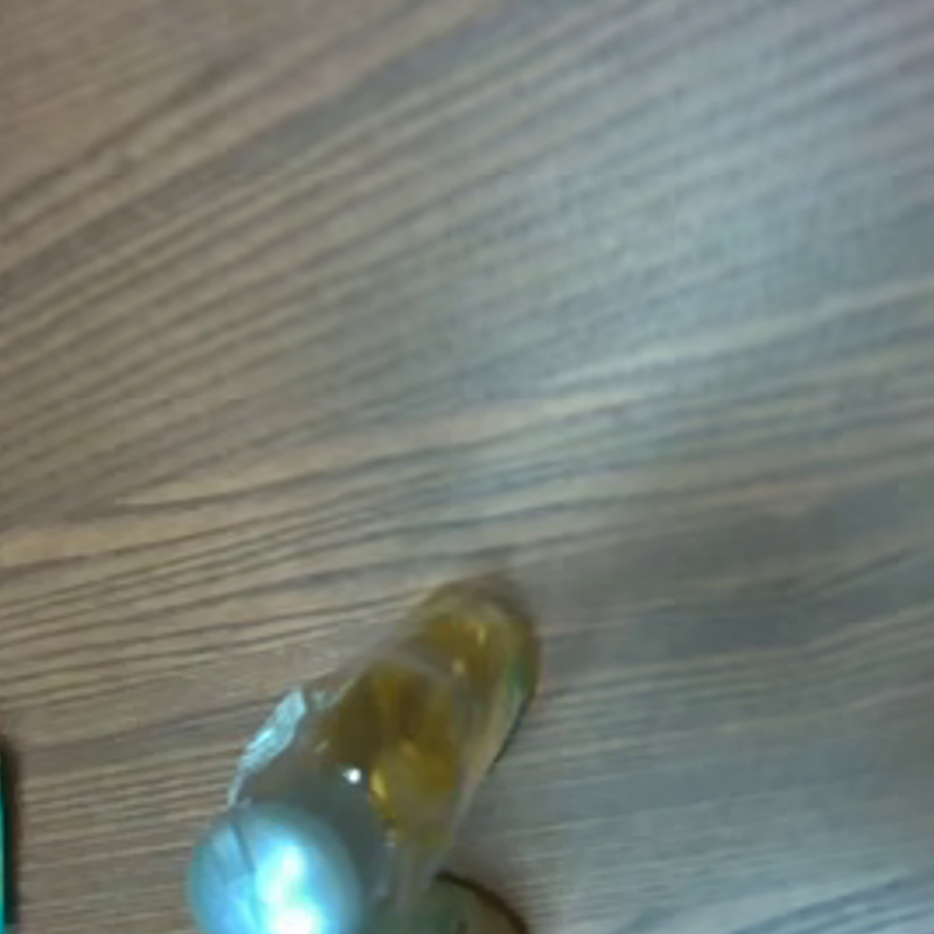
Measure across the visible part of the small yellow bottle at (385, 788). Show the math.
Physical size ≈ 4.4 cm
Edge pixels: (267, 725), (455, 826)
Size in the image = sqrt((455 - 267)^2 + (826 - 725)^2) = 213 px
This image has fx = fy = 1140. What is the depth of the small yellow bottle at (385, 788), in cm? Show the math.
Distance from the camera = focal length * physical size / size in the image = 1140 * 4.4 / 213 = 23.5 cm
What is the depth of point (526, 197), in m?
0.325
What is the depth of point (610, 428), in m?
0.328
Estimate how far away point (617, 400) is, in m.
0.327
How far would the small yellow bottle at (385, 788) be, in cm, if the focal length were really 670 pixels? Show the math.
Distance from the camera = focal length * physical size / size in the image = 670 * 4.4 / 213 = 13.8 cm
